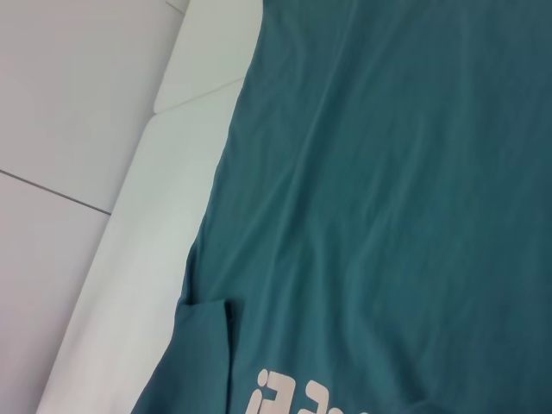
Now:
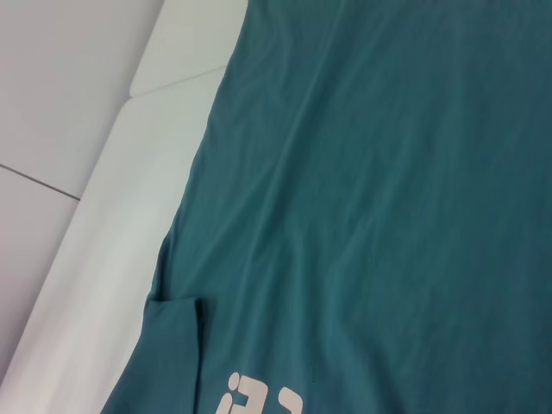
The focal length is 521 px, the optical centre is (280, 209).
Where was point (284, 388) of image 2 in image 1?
[310, 381]
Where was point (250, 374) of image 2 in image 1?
[278, 370]
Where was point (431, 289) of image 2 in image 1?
[448, 279]
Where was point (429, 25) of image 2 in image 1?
[436, 24]
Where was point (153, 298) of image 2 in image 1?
[183, 303]
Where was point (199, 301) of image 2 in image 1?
[228, 303]
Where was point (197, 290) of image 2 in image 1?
[225, 292]
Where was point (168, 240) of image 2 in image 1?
[195, 246]
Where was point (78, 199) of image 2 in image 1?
[109, 214]
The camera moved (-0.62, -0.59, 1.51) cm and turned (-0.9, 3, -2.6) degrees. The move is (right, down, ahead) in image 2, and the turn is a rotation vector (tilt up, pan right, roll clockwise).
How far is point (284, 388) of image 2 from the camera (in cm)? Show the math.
Same point in image 1: (310, 381)
Lens distortion: small
Without the rotation = (310, 381) rotated by (0.9, -3, 2.6) degrees = (275, 372)
Shift in y = 372 - 388 = -16 px
Pixels from centre = 372 - 209 = 163 px
Depth = (focal length · move down - pixels from centre · move ahead) / shift = (521 · (-0.59) - 163 · 1.51) / (-16) = (-307.39 - 246.13) / (-16) = -553.52 / (-16) = 34.6 cm
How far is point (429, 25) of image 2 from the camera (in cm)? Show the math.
Same point in image 1: (436, 24)
Lens distortion: small
Without the rotation = (436, 24) rotated by (0.9, -3, 2.6) degrees = (416, 24)
Shift in x = 416 - 429 = -13 px
Pixels from centre = 416 - 280 = 136 px
Depth = (focal length · move right - pixels from centre · move ahead) / shift = (521 · (-0.62) - 136 · 1.51) / (-13) = (-323.02 - 205.36) / (-13) = -528.38 / (-13) = 40.6 cm
